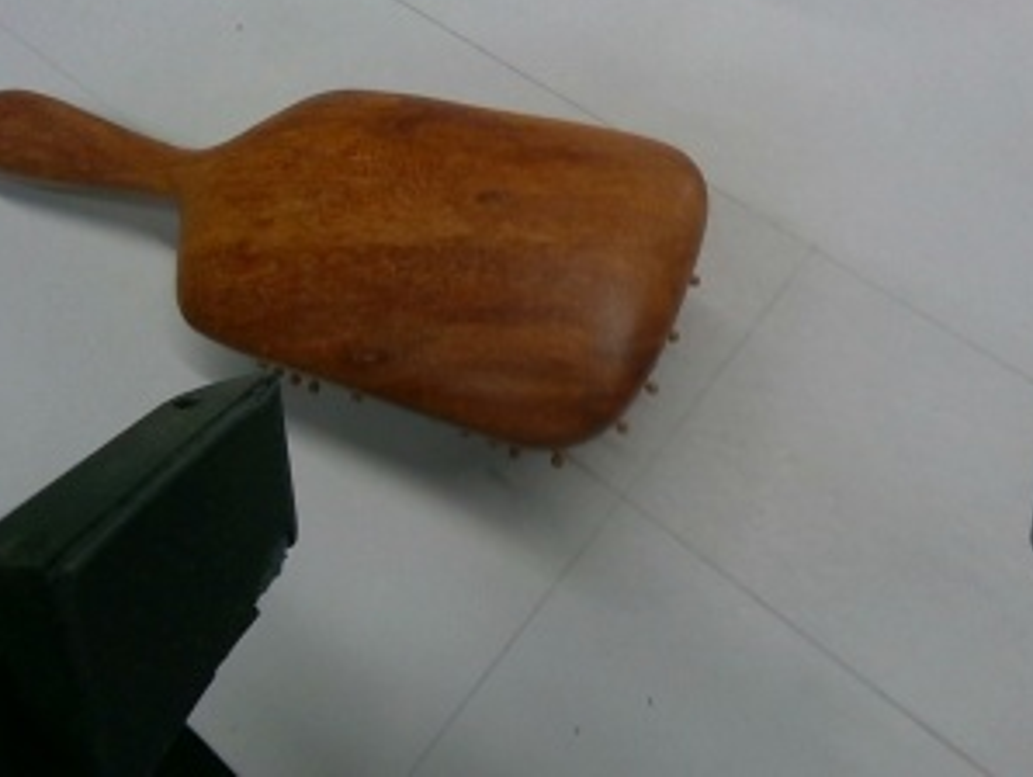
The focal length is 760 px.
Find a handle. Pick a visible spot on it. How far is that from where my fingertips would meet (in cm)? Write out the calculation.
Where the fingertips would meet: pixel (651, 404), depth ≈ 11.2 cm
Handle: pixel (29, 137), depth ≈ 22.4 cm
Ahead = object depth - fingertip depth = 22.4 - 11.2 = 11.2 cm
Right of the fingertips ≈ -17.7 cm
Down from the fingertips ≈ -7.3 cm
Distance = √(ahead² + right² + down²) = √(11.2² + (-17.7)² + (-7.3)²) = 22.2 cm
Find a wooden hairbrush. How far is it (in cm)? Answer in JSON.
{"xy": [438, 248], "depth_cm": 17.0}
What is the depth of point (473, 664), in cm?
18.6
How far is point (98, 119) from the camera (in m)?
0.225
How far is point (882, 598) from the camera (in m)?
0.187
